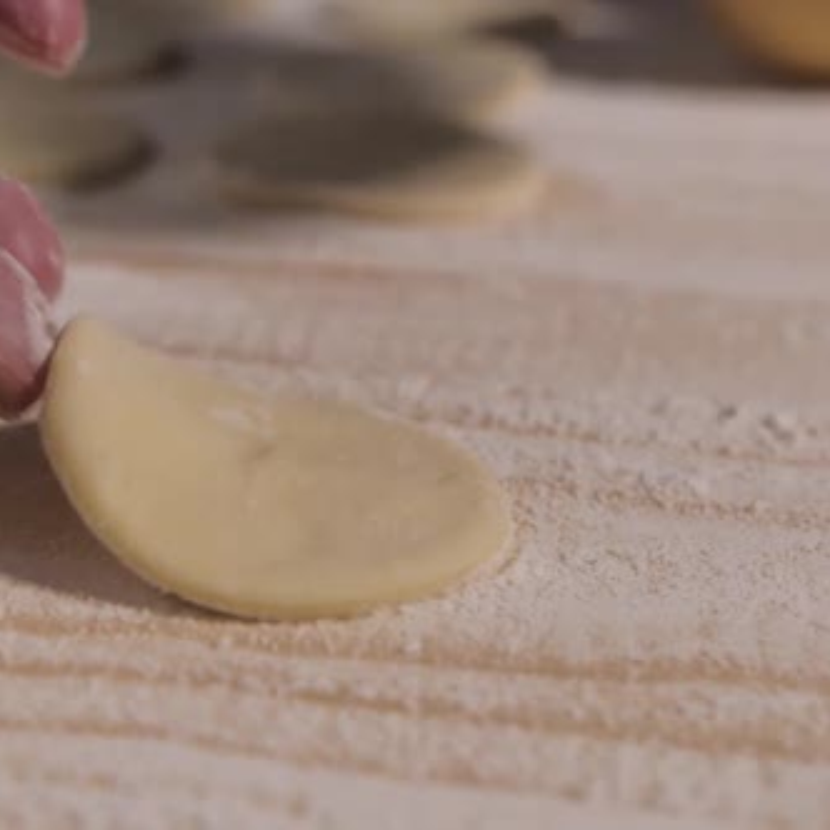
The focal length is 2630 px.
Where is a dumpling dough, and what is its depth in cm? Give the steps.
Location: (261, 486)
Edge pixels: (41, 426), (501, 551)
Apparent size = sqrt((501 - 41)^2 + (551 - 426)^2) = 477 px
Real size ≈ 6.3 cm
Depth = focal length * real size / apparent size = 2630 * 6.3 / 477 = 34.7 cm
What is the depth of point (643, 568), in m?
0.348
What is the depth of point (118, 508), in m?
0.341
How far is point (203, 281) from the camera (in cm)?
44.3
